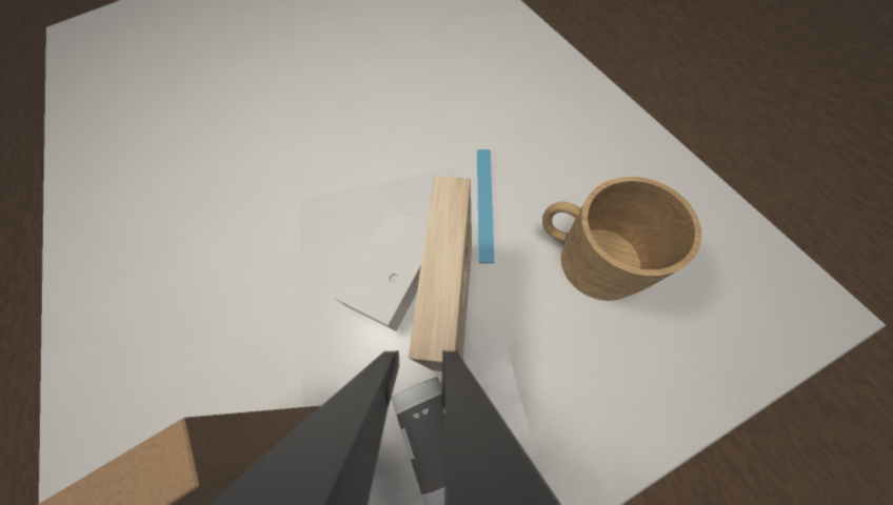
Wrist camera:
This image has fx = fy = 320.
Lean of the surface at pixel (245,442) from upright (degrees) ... 0
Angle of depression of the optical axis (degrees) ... 66
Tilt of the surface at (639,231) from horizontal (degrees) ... 86
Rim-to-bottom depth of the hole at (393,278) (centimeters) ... 0.4
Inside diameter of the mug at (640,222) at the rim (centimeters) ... 8.3
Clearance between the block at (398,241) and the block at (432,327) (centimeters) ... 0.4
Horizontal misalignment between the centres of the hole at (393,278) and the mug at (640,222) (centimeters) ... 21.9
